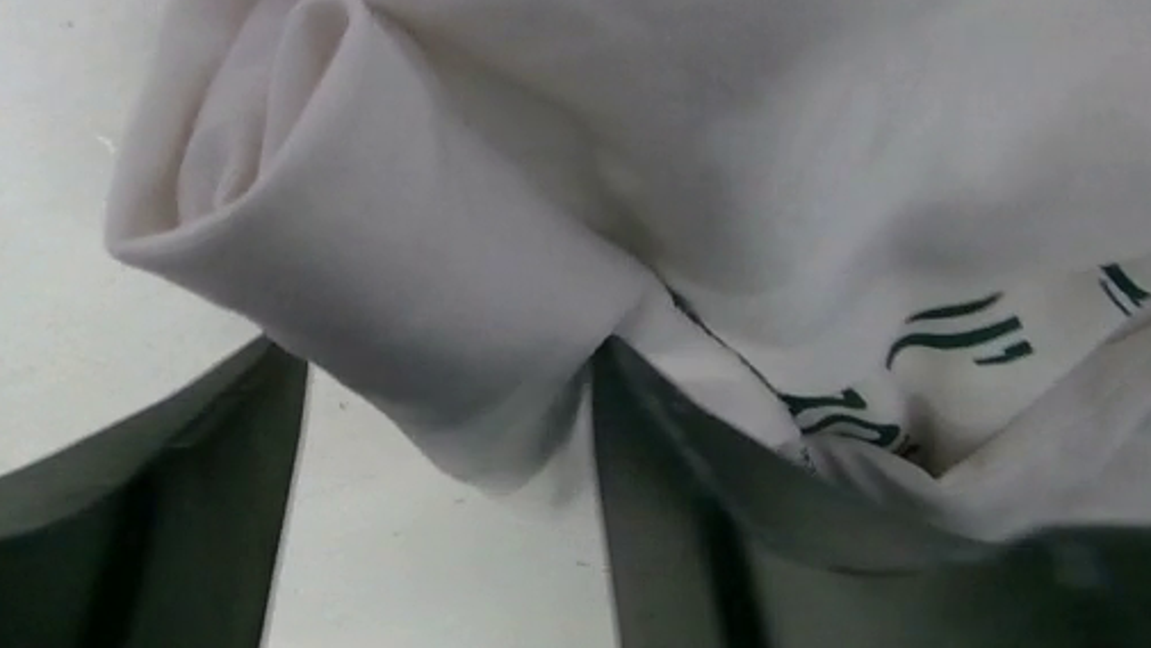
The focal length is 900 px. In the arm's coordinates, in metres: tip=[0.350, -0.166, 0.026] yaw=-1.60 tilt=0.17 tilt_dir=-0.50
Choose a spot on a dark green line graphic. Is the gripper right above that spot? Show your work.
Dark green line graphic: at (953, 341)
Spot straight below the gripper: (446, 349)
Offset right in the image ≈ 0.103 m
Offset up in the image ≈ -0.023 m
Image right, in the arm's axes = (cos(yaw), sin(yaw)) = (cos(-1.60), sin(-1.60)) = (-0.029, -1.000)
Image up, in the arm's axes = (-sin(yaw), cos(yaw)) = (1.000, -0.029)
Move = offset right * image right + offset up * image up = 0.103 * (-0.029, -1.000) + (-0.023) * (1.000, -0.029) = (-0.026, -0.102) m
Target = tip + move = (0.350, -0.166) + (-0.026, -0.102) = (0.324, -0.268) m
Length of the move = sqrt((-0.026)^2 + (-0.102)^2) = 0.105 m
Lined up (within 0.02 m)? 0.105 >= 0.02, so no
